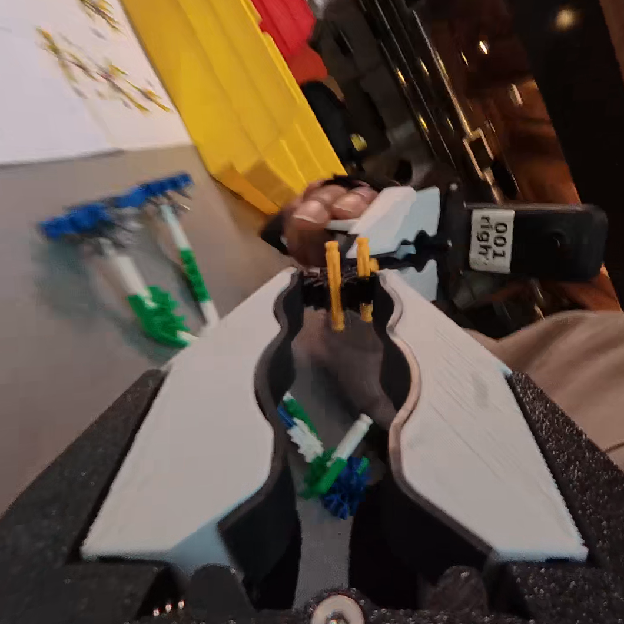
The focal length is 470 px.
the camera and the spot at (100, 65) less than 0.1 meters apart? no
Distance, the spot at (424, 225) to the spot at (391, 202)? 0.037 meters or so.
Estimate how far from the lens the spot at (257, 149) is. Roughly 0.418 meters.
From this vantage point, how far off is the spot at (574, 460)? About 0.073 meters.
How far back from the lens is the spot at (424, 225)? Estimated at 0.245 meters.
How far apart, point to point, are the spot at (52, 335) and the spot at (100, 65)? I'd say 0.252 meters.
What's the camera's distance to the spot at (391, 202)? Maybe 0.217 meters.
